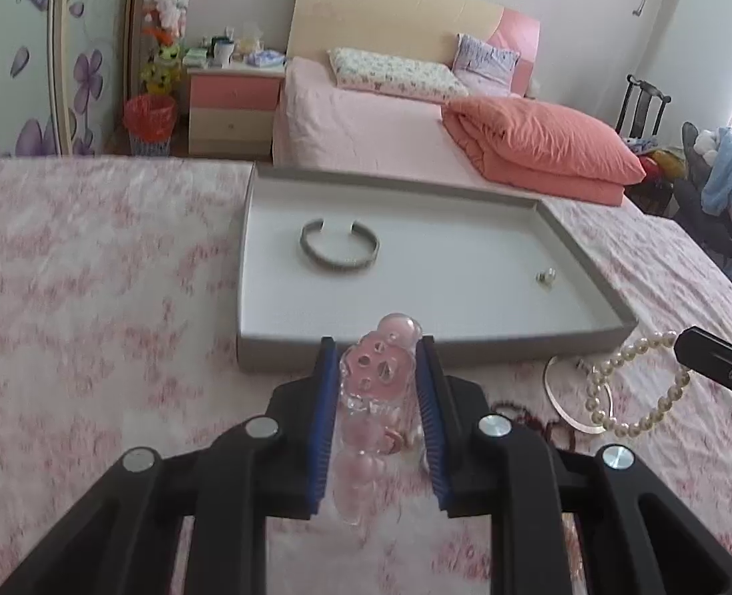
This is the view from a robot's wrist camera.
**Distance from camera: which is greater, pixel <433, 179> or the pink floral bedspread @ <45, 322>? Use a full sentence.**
Comparing how far pixel <433, 179> and the pink floral bedspread @ <45, 322> are from the camera, the farther is pixel <433, 179>.

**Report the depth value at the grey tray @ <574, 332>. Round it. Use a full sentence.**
The range from the camera to the grey tray @ <574, 332> is 28 cm.

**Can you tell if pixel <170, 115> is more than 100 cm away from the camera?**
yep

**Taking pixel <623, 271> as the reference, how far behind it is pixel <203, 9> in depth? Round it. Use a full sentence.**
From the camera, pixel <203, 9> is more distant than pixel <623, 271> by 116 cm.

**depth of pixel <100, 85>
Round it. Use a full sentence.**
Looking through the camera, pixel <100, 85> is about 138 cm away.

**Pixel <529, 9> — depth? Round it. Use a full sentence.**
The estimated depth of pixel <529, 9> from the camera is 192 cm.

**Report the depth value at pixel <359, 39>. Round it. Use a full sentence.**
The camera sees pixel <359, 39> at a depth of 185 cm.

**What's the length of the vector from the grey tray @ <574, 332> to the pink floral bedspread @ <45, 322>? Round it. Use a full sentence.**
The 3D distance between the grey tray @ <574, 332> and the pink floral bedspread @ <45, 322> comes to 38 cm.

